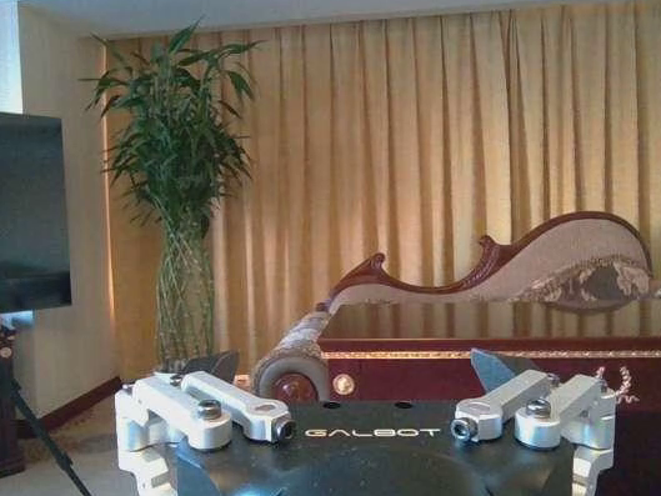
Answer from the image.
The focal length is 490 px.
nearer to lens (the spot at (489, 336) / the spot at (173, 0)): the spot at (489, 336)
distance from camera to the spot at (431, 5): 2.79 m
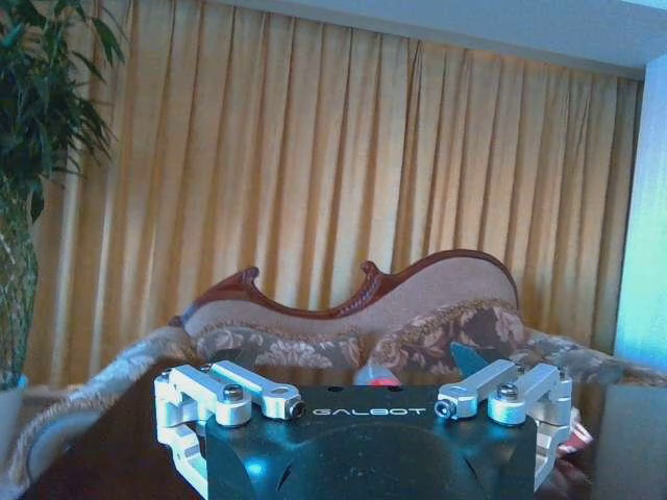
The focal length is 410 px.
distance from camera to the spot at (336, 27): 2.45 m
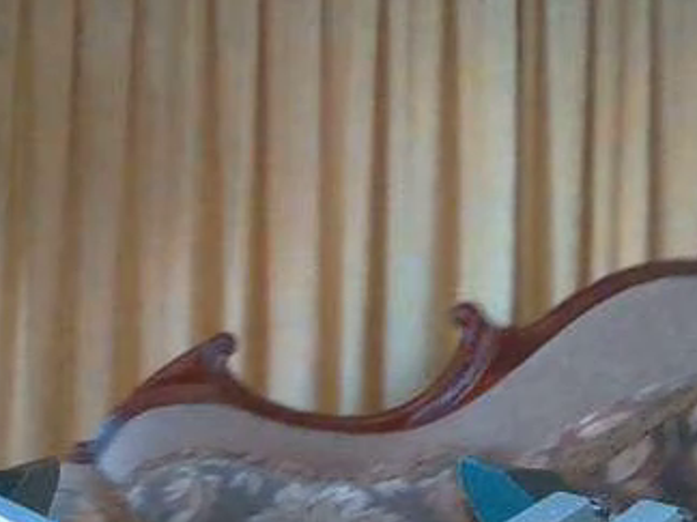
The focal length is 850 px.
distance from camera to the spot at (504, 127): 2.50 m
